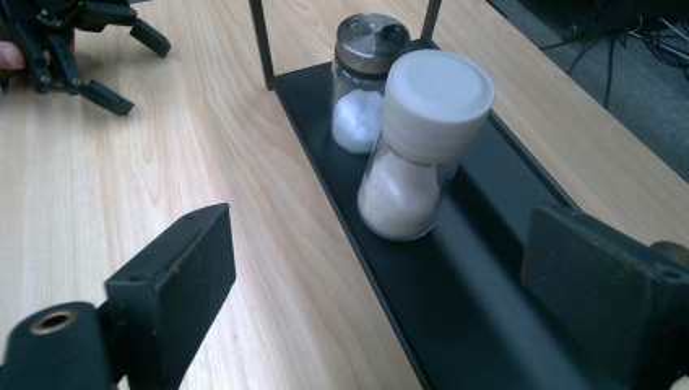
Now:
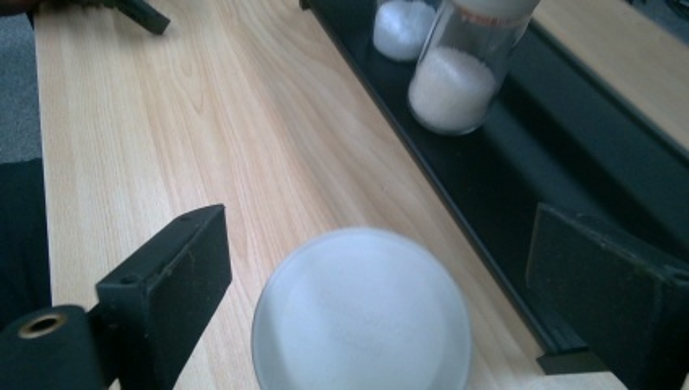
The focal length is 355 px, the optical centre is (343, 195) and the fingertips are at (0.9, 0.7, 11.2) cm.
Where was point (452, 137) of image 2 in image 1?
[400, 240]
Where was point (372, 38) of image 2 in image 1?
[331, 129]
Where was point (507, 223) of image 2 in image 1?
[447, 337]
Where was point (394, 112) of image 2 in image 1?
[344, 212]
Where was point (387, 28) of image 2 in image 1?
[343, 124]
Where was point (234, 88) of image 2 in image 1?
[192, 177]
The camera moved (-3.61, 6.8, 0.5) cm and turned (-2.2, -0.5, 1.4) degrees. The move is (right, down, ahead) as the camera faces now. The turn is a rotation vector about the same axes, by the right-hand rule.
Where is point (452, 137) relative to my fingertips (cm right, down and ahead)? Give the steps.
In image 1: (400, 240)
Lens distortion: small
Without the rotation = (400, 240) rotated by (2.2, 0.5, -1.4) degrees = (404, 225)
Disparity in y = 225 - 137 = 88 px
Pixels from centre = 225 - 195 = 30 px
Depth = (focal length * move down - pixels from centre * move ahead) / disparity = (355 * 6.8 - 30 * 0.5) / 88 = (2414 - 15) / 88 = 2399 / 88 = 27.3 cm
Right of the camera = (x - centre x) * depth / focal length = (452 - 343) * 27.3 / 355 = 8.4 cm
Down from the camera = (y - centre y) * depth / focal length = (137 - 195) * 27.3 / 355 = -4.5 cm
From the fingertips = (right, down, depth) - fingertips = (8.4, -4.5, 27.3) - (0.9, 0.7, 11.2) = (7.5, -5.2, 16.1) cm
Is that point where the fingertips would close? no
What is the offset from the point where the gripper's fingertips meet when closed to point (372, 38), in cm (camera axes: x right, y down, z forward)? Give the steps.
In image 1: (331, 129)
Lens distortion: small
Without the rotation = (331, 129) rotated by (2.2, 0.5, -1.4) degrees = (332, 115)
Disparity in y = 115 - 38 = 77 px
Pixels from centre = 115 - 195 = -80 px
Depth = (focal length * move down - pixels from centre * move ahead) / disparity = (355 * 6.8 - (-80) * 0.5) / 77 = (2414 - (-40)) / 77 = 2454 / 77 = 31.9 cm
Right of the camera = (x - centre x) * depth / focal length = (372 - 343) * 31.9 / 355 = 2.6 cm
Down from the camera = (y - centre y) * depth / focal length = (38 - 195) * 31.9 / 355 = -14.1 cm
From the fingertips = (right, down, depth) - fingertips = (2.6, -14.1, 31.9) - (0.9, 0.7, 11.2) = (1.7, -14.8, 20.7) cm
Is that point where the fingertips would close? no
